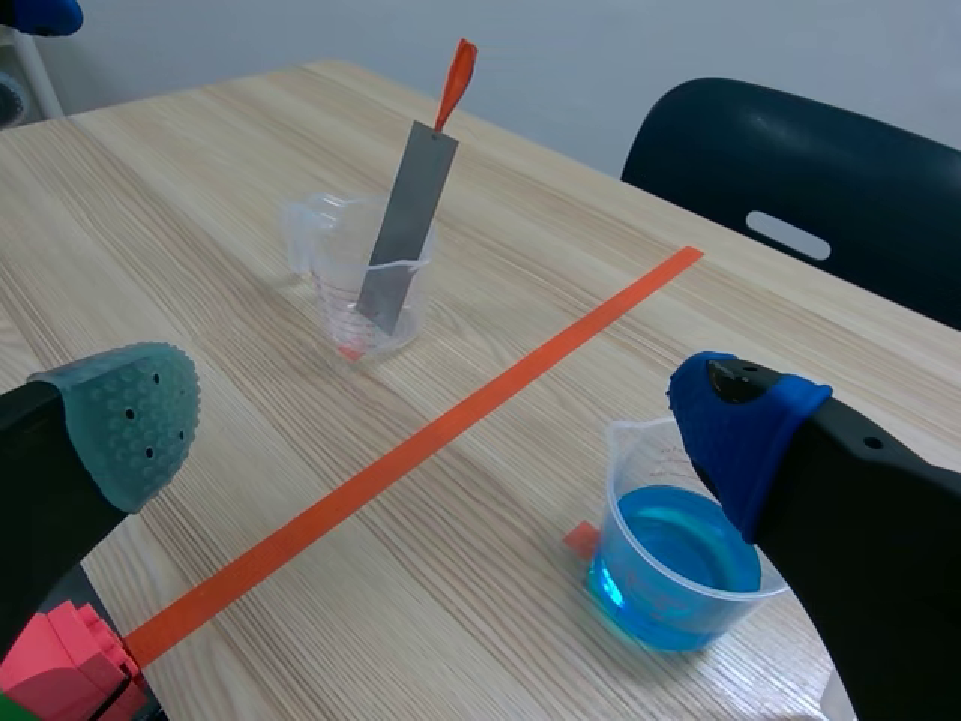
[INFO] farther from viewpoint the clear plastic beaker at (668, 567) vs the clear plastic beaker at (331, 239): The clear plastic beaker at (331, 239)
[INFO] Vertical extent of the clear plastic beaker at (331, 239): 9 centimetres
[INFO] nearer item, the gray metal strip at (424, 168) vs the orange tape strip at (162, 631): The orange tape strip
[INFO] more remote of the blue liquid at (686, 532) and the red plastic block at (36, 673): The blue liquid
